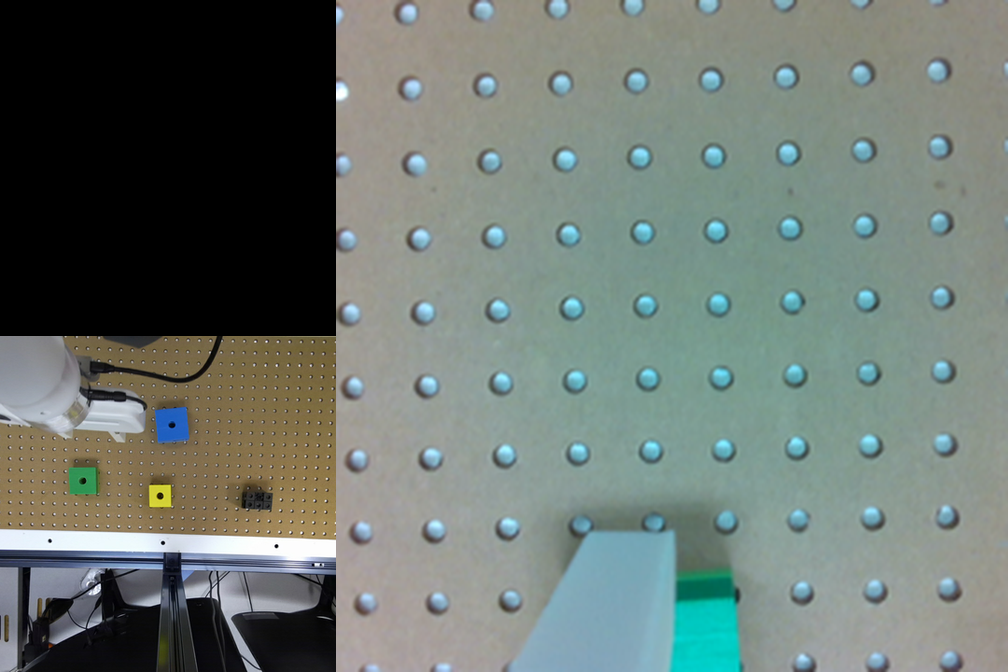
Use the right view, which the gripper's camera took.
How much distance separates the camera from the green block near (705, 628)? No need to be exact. It's about 0.27 meters away.
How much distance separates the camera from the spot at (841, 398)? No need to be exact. It's about 0.30 meters away.
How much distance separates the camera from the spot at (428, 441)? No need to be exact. It's about 0.31 meters away.
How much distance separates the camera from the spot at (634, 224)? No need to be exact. It's about 0.30 meters away.
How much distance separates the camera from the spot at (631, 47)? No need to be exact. It's about 0.30 meters away.
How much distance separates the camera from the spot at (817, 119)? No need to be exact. It's about 0.29 meters away.
